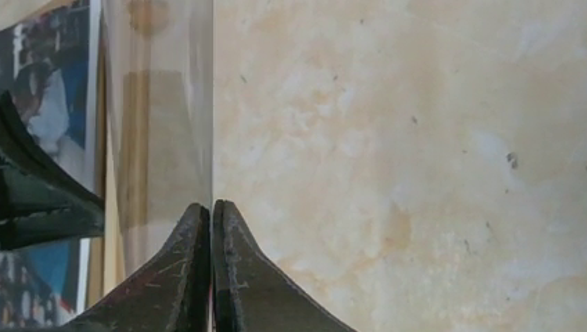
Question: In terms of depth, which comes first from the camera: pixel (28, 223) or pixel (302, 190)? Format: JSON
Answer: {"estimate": "pixel (302, 190)"}

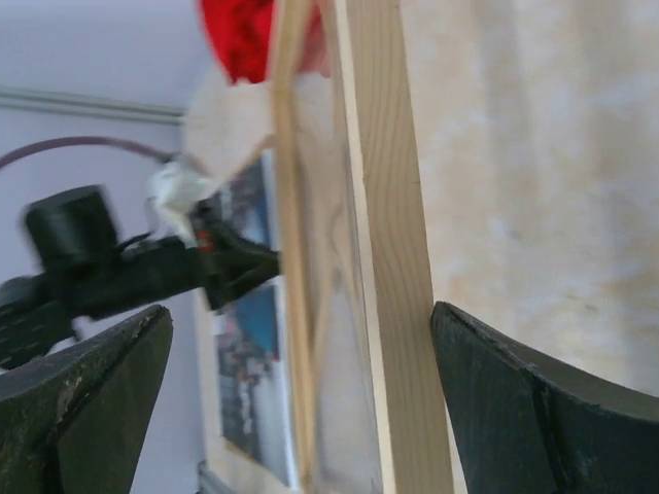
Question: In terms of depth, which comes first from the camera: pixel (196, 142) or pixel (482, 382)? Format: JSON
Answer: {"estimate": "pixel (482, 382)"}

